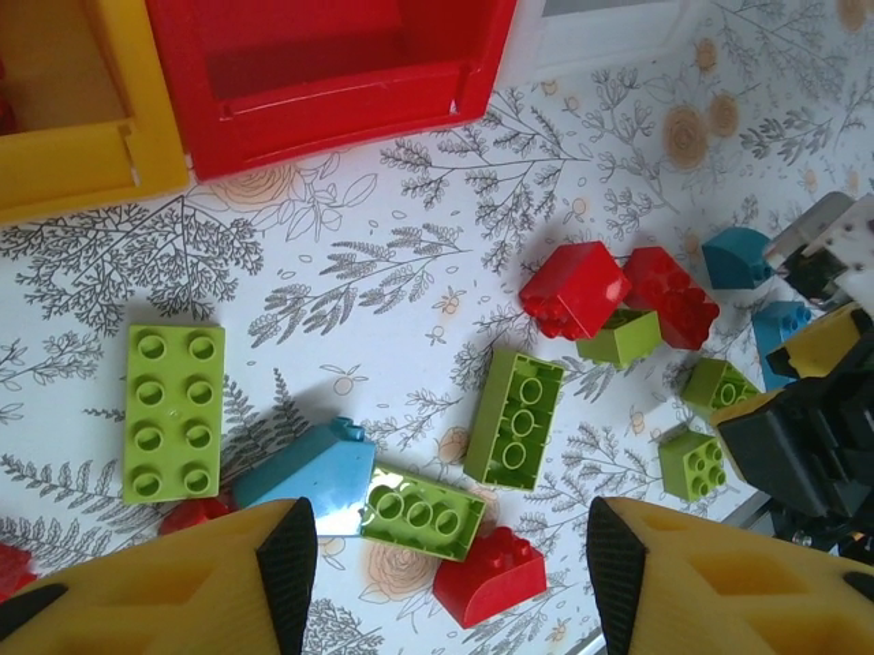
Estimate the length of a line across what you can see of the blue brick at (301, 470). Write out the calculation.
True size ≈ 4.5 cm
Edge pixels: (263, 462), (368, 484)
Size in pixels = √((368 − 263)² + (484 − 462)²) = 107 px
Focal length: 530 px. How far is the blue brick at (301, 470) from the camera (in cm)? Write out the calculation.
Depth = focal length × true size / size in pixels = 530 × 4.5 / 107 = 22.3 cm
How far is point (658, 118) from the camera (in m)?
0.316
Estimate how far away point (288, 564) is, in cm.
8.0
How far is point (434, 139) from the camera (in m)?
0.250
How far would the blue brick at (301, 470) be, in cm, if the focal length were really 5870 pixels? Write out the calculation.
Depth = focal length × true size / size in pixels = 5870 × 4.5 / 107 = 246.9 cm
